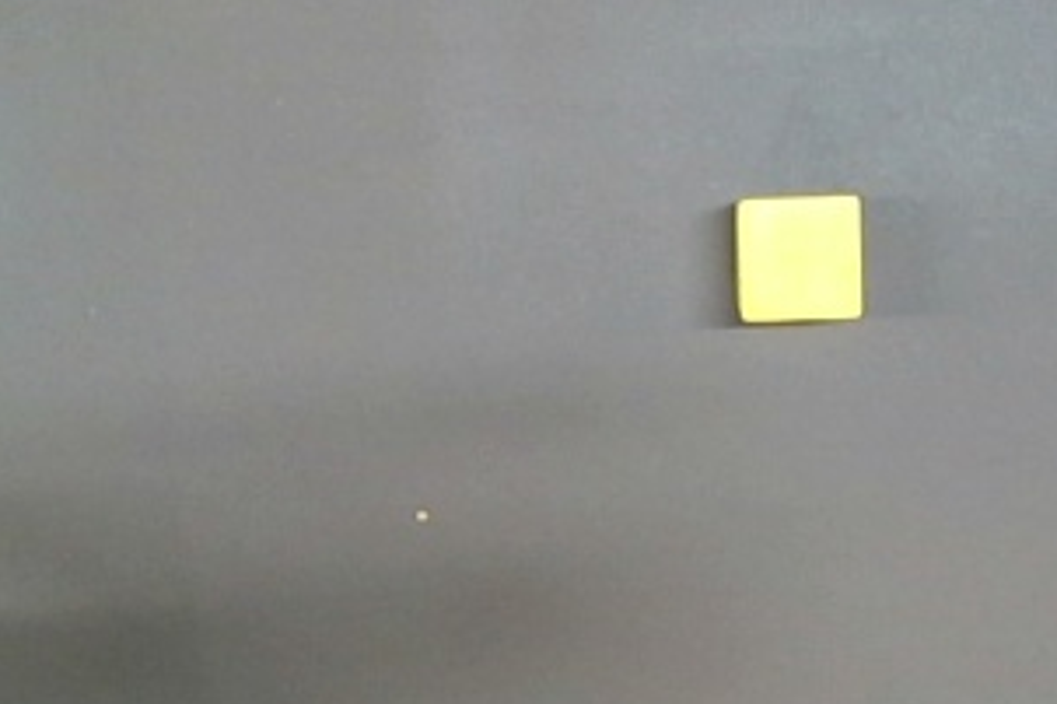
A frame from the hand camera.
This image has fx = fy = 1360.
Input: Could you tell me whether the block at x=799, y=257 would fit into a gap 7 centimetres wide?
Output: yep
